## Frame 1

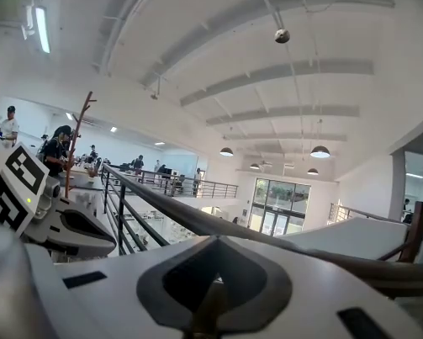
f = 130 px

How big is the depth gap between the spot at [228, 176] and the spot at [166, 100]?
About 2.2 meters.

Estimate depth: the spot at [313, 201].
About 4.5 meters.

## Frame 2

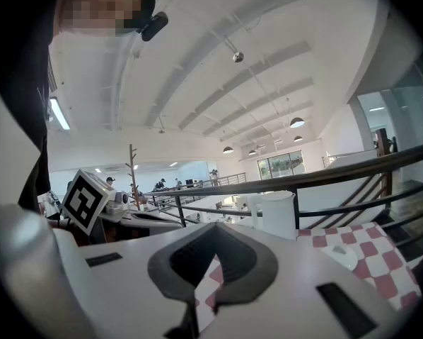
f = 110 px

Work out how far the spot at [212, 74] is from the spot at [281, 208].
About 3.5 meters.

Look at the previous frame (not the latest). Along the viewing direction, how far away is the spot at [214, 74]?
About 3.0 meters.

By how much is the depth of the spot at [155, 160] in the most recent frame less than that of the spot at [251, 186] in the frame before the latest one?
1.7 meters.

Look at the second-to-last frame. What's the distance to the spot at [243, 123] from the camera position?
About 4.9 meters.

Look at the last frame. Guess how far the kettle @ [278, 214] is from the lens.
About 0.4 meters.

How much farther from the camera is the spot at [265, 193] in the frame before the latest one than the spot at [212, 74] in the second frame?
3.3 meters.

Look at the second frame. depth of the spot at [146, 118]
About 3.5 meters.

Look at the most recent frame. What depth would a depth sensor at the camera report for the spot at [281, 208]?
About 0.4 meters.

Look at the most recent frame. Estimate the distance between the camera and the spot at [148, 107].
About 3.0 meters.

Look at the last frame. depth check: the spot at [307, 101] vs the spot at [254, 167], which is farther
The spot at [254, 167].

